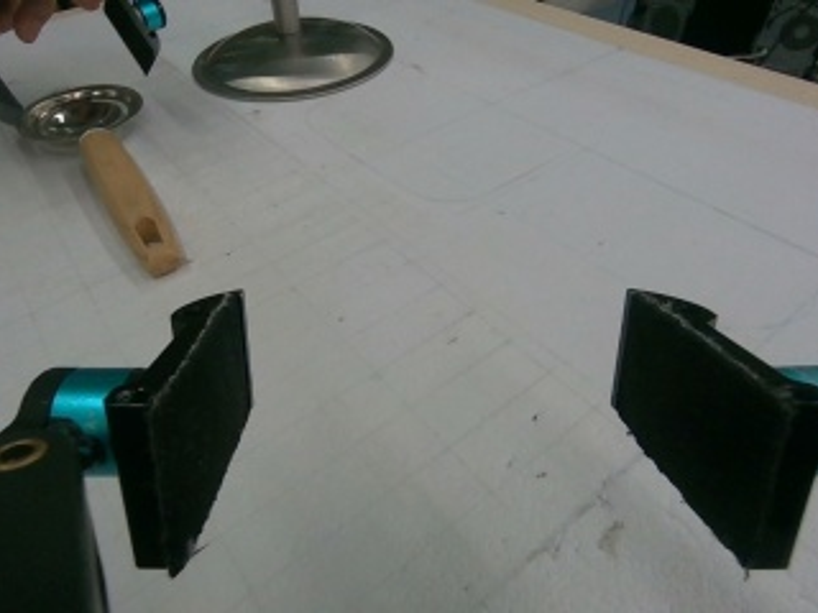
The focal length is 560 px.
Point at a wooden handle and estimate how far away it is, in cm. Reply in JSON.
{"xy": [139, 218], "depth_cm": 25.2}
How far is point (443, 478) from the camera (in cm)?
17.0
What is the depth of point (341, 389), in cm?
19.6
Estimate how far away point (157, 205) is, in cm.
26.2
